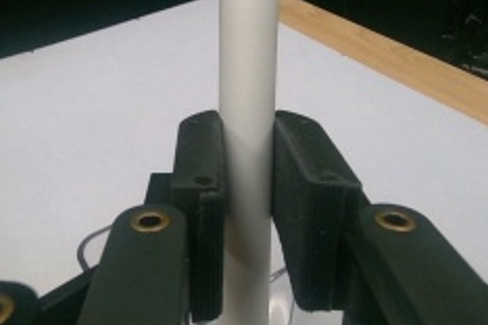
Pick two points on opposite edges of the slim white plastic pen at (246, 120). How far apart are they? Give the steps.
Actual size ≈ 1.0 cm
Opposite edges: (221, 120), (271, 121)
Size in pixels = √((271 − 221)² + (121 − 120)²) = 50 px
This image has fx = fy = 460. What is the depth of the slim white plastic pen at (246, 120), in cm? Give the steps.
Depth = focal length × actual size ÷ size in pixels = 460 × 1.0 ÷ 50 = 9.2 cm
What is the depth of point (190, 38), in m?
0.496
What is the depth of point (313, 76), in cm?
42.5
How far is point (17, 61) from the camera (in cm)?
45.9
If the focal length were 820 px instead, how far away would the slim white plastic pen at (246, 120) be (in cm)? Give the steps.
Depth = focal length × actual size ÷ size in pixels = 820 × 1.0 ÷ 50 = 16.4 cm
